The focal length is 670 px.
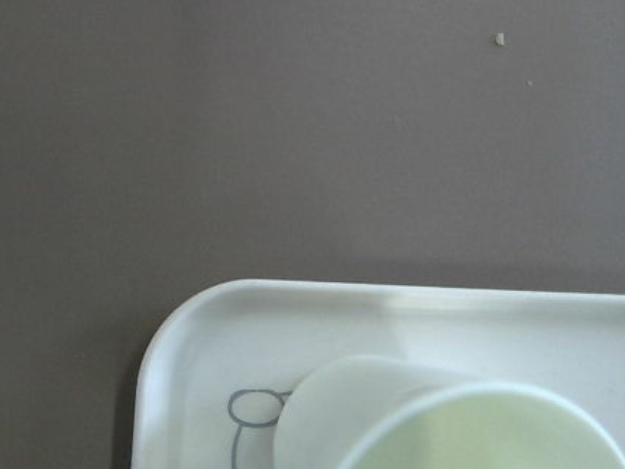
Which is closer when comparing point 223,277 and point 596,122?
point 223,277

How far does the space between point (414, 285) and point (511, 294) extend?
33mm

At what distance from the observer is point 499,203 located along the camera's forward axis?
0.243m

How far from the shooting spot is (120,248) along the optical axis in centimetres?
21.2

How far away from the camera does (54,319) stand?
20.6 centimetres

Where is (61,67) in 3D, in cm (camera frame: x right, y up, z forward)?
(-8.1, 5.4, 20.8)

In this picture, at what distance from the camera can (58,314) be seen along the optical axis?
0.678ft

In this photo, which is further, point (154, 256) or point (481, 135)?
point (481, 135)

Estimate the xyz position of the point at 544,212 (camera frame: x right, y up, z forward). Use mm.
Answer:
(82, 8, 247)

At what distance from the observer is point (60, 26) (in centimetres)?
20.9

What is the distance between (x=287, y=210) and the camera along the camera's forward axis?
0.737 ft

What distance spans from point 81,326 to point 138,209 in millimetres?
41

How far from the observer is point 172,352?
0.686 feet

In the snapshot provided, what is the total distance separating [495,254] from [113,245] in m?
0.131

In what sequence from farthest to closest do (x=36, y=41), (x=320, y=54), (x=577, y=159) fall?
(x=577, y=159), (x=320, y=54), (x=36, y=41)

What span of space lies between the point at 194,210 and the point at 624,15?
0.577ft

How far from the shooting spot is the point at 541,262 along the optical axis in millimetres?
246

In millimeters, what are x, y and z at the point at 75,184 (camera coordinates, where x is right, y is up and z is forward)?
(-75, 16, 209)

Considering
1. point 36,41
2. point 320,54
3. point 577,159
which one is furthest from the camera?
point 577,159

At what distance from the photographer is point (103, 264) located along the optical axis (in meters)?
0.210

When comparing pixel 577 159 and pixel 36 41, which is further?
pixel 577 159

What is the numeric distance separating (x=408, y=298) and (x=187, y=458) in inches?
3.48

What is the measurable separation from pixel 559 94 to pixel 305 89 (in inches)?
3.70
